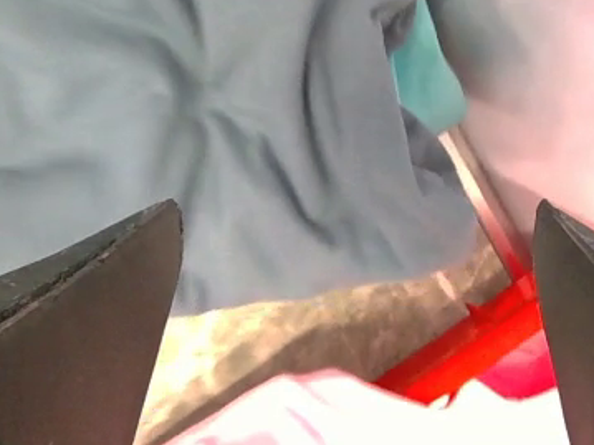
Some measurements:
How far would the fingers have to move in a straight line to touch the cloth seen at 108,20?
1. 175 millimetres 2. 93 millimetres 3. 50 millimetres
1.
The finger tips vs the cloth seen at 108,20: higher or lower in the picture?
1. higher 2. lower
2.
